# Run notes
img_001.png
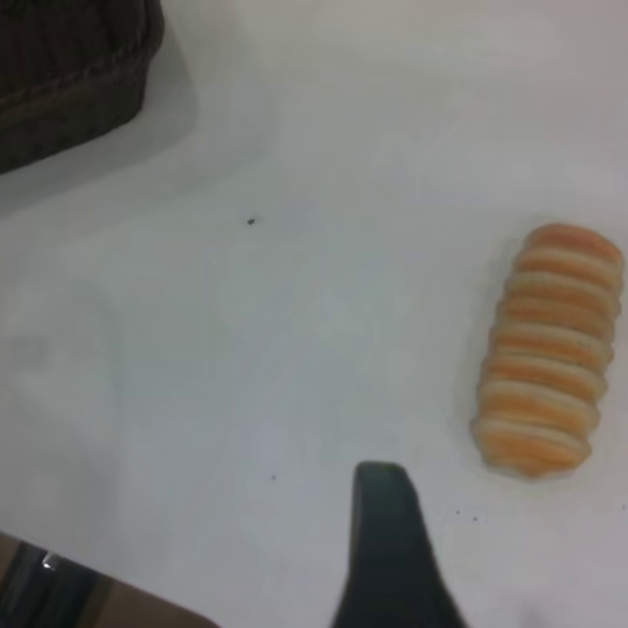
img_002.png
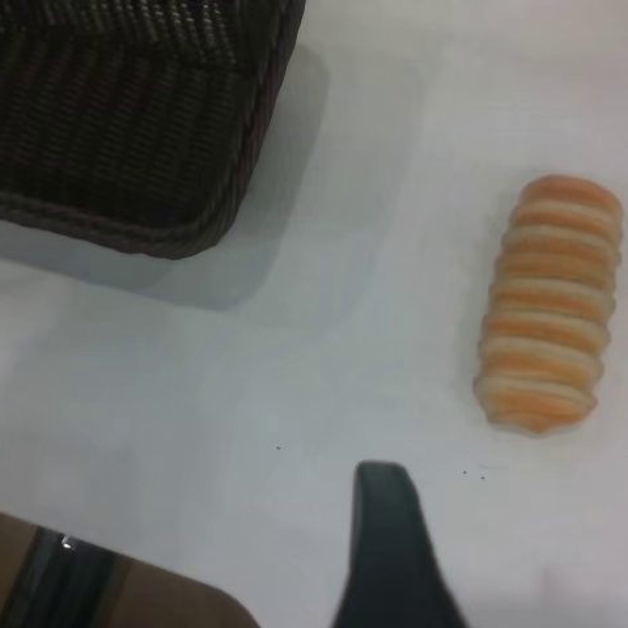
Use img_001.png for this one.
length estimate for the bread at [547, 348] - 14.6 centimetres
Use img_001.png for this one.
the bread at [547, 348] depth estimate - 43.5 centimetres
